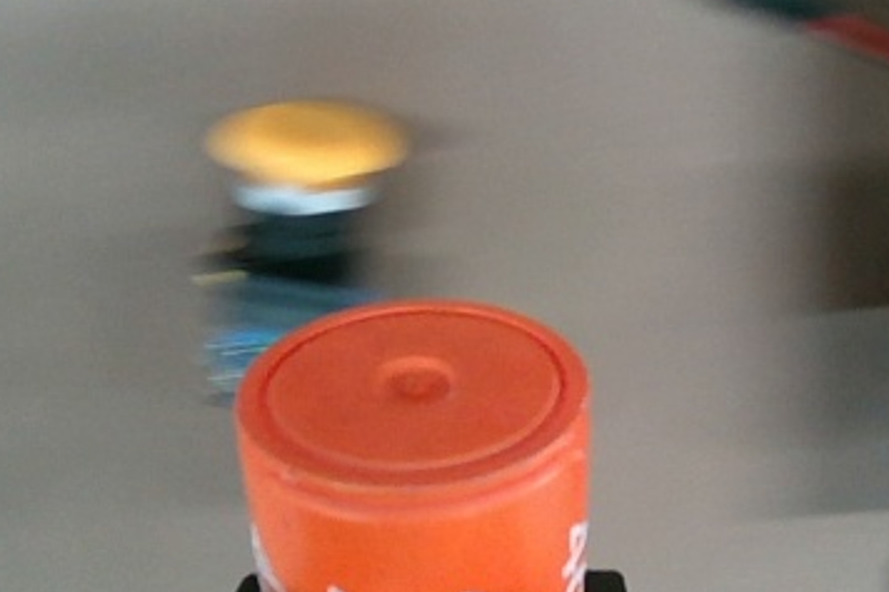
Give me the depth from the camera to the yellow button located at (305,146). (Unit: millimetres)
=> 231mm
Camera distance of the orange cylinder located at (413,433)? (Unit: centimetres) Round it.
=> 11cm
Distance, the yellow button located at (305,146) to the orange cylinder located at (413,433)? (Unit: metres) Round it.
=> 0.13m
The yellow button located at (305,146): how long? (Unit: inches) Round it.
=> 2in
